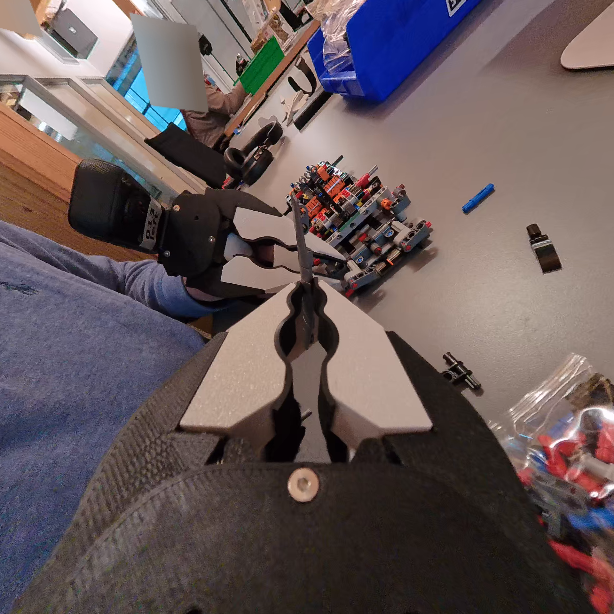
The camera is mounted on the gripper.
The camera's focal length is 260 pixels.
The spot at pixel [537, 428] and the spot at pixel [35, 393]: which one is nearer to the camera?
The spot at pixel [537, 428].

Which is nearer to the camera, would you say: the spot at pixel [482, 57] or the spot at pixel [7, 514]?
The spot at pixel [7, 514].

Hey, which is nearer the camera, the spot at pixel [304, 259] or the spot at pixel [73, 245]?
The spot at pixel [304, 259].

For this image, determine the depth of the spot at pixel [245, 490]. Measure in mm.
49 mm.

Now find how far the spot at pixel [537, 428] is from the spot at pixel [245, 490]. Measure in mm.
130 mm.

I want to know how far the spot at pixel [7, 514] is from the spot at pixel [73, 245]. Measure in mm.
596 mm.

